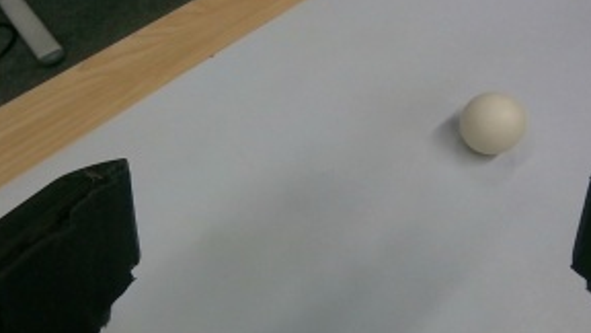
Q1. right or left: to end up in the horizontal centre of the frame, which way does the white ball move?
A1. left

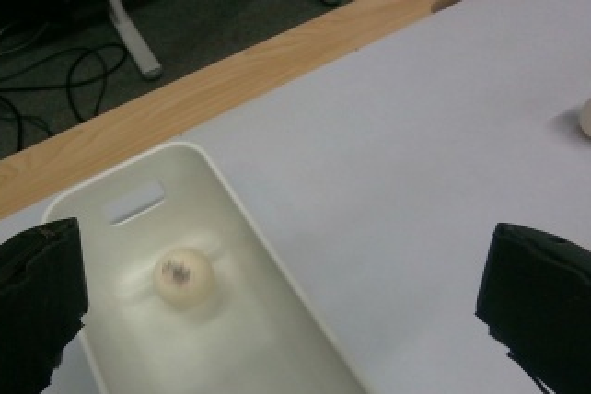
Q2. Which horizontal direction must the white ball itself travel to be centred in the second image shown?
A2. right

